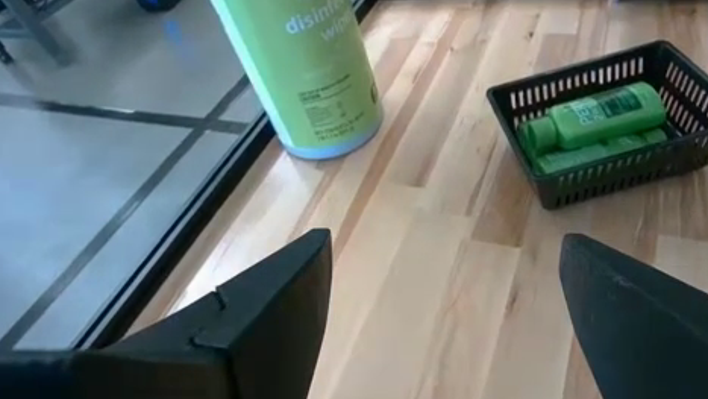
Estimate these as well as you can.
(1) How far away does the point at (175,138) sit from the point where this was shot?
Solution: Roughly 234.9 cm.
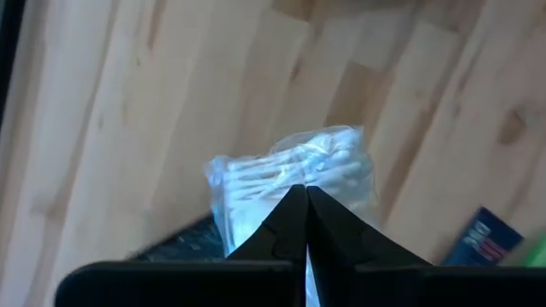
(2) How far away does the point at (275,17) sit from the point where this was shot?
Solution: Roughly 27.0 cm.
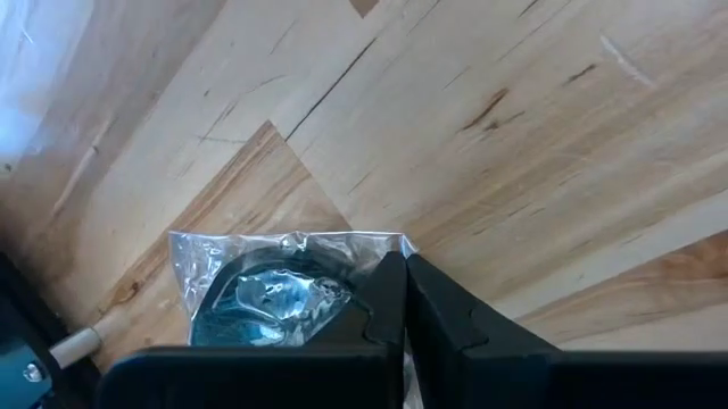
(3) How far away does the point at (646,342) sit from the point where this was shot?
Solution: Roughly 8.8 cm.
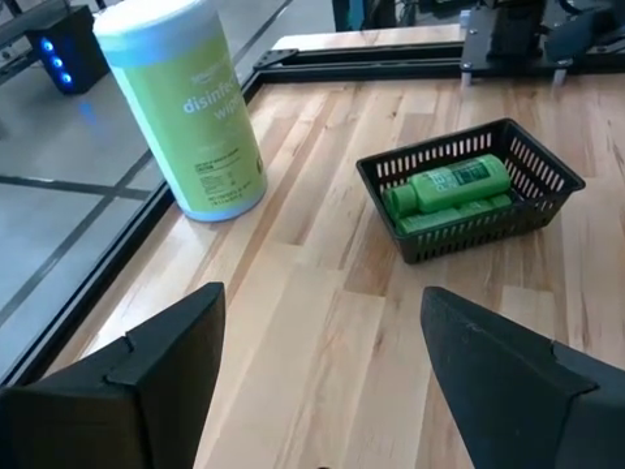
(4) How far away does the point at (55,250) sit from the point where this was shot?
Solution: Roughly 196.3 cm.
